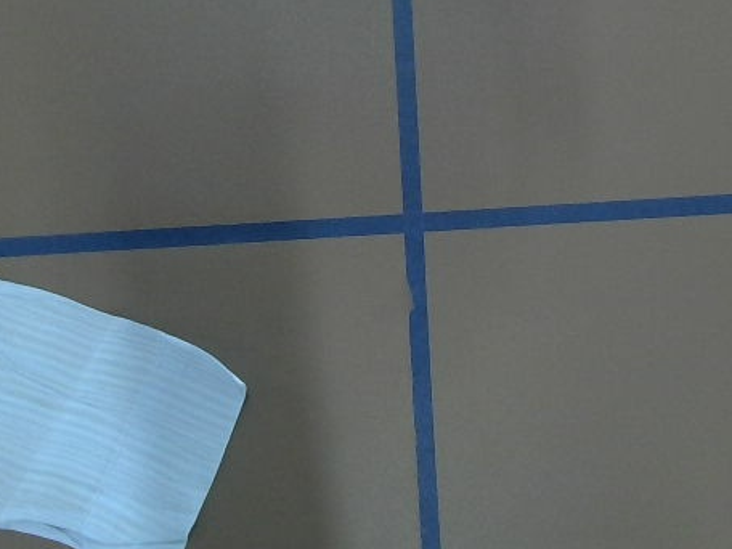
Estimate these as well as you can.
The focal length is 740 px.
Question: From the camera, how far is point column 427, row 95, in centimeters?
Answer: Depth: 37.3 centimeters.

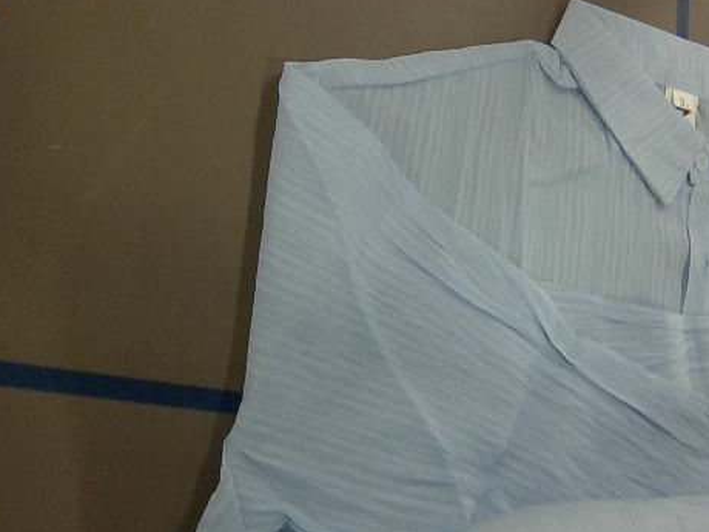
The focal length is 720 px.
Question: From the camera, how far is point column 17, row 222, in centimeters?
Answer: Depth: 31.7 centimeters.

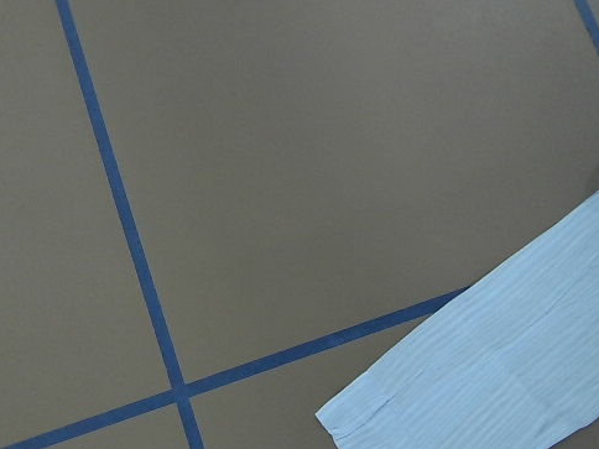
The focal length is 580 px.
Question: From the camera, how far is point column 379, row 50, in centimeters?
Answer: Depth: 47.2 centimeters.

